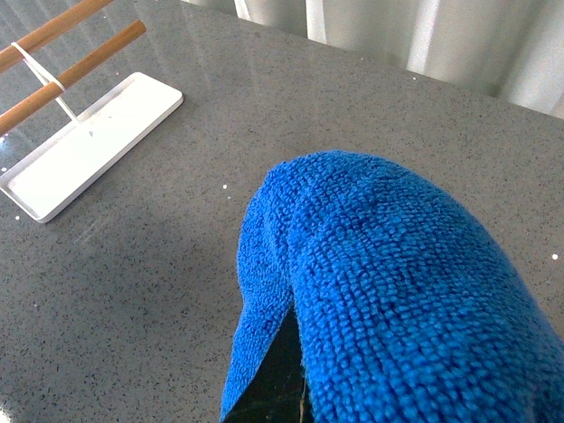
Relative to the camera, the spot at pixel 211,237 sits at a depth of 39.3 cm.
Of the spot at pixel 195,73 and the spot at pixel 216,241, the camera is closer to the spot at pixel 216,241.
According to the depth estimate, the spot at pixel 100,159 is 47.5 cm from the camera.
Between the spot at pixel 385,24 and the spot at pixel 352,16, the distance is 4.9 cm.
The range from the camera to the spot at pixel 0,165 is 49.9 cm.
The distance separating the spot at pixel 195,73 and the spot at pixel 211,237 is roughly 29.6 cm.
